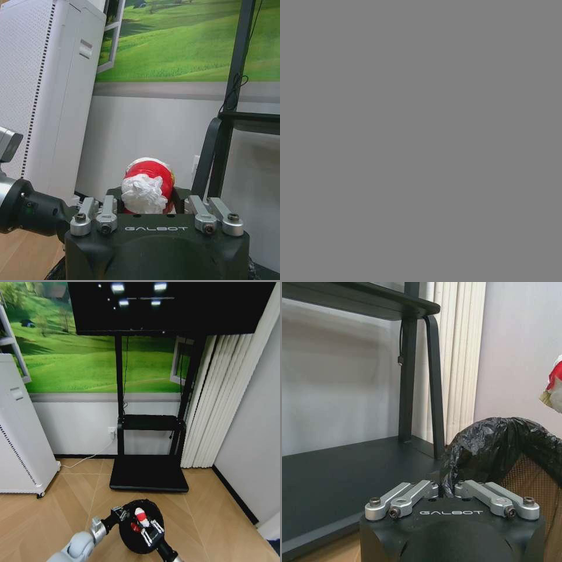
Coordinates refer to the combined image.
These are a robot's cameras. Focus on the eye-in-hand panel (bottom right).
Input: What is the distance between the camera and the spot at (472, 311), in centimetres? No need to be exact. Answer in JSON.
Output: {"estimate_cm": 105}
Input: Please report the distance between the lens and the spot at (351, 444). I need it in centimetres. No need to be exact. Answer in JSON.
Output: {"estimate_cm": 92}
Input: Where along the depth axis is the spot at (417, 422), counting from the camera, in centimetres? No need to be exact. Answer in JSON.
Output: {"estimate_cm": 102}
Input: the depth at the spot at (307, 313), in centimetres? No need to be exact. Answer in JSON.
Output: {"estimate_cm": 75}
Input: depth from camera for the spot at (306, 358)
I need it in centimetres. No need to be exact. Answer in JSON.
Output: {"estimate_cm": 78}
Input: Find the depth of the spot at (553, 444). I need it in centimetres. No need to be exact. Answer in JSON.
Output: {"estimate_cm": 27}
Input: Tell me the distance between the spot at (417, 422) and the spot at (472, 311). I need it in centimetres. No need to be exact. Answer in JSON.
Output: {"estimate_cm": 57}
